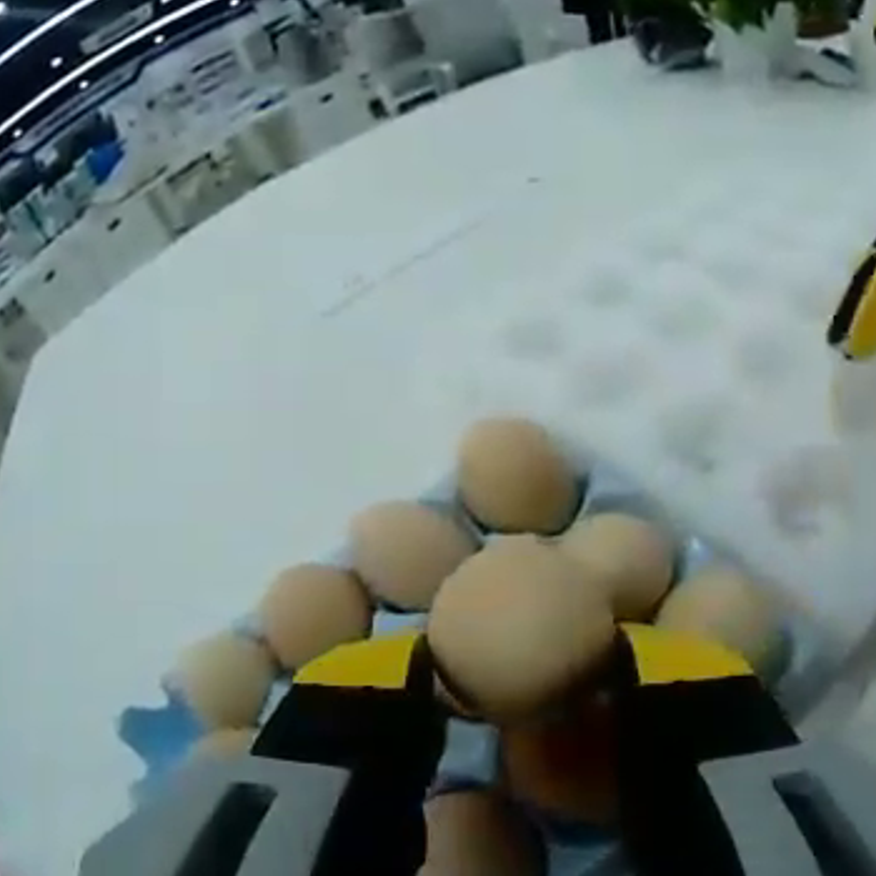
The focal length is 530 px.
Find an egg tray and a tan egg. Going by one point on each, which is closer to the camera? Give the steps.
Egg tray: at (161, 732), depth: about 15.3 cm
Tan egg: at (519, 481), depth: about 18.6 cm
Comparison: 15.3 < 18.6
Closer: egg tray
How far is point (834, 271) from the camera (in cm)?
24.9
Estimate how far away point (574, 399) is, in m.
0.228
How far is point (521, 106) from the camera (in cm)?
76.3
